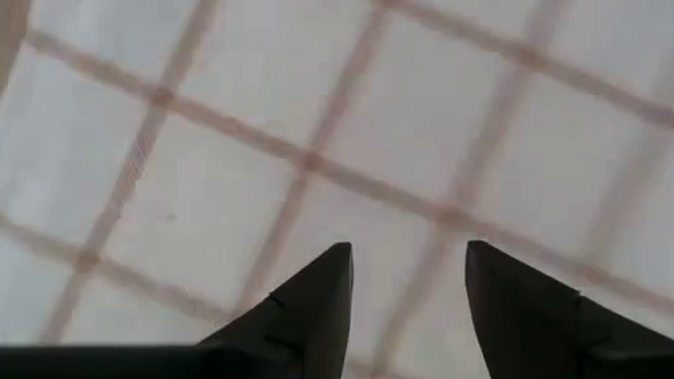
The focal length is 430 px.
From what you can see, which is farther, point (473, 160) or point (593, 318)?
point (473, 160)

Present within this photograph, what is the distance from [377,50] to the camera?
0.495 ft

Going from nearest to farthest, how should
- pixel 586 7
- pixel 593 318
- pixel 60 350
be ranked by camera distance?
pixel 60 350, pixel 593 318, pixel 586 7

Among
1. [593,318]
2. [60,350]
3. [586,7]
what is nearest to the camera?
[60,350]

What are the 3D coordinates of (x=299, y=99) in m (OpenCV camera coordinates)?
(-0.013, -0.032, 0.154)

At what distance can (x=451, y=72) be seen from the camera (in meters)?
0.15

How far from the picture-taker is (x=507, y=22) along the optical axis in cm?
14.7

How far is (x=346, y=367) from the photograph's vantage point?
16.1 centimetres

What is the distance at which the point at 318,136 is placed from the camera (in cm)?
15.5

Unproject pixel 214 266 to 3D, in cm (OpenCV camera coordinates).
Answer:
(-4.4, 2.8, 16.1)

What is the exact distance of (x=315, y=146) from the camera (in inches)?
6.11

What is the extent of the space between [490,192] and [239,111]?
0.309 feet

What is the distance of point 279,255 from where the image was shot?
0.16m

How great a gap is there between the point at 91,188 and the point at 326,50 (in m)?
0.10

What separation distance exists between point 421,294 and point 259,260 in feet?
0.20

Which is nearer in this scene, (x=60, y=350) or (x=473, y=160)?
(x=60, y=350)

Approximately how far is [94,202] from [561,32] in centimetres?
17.8

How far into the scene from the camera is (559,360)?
0.06 metres

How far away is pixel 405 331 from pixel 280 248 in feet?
0.18

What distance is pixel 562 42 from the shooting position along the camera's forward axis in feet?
0.48

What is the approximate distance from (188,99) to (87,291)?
8.0 centimetres

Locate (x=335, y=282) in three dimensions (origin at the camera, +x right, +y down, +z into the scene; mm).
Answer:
(0, 17, 80)
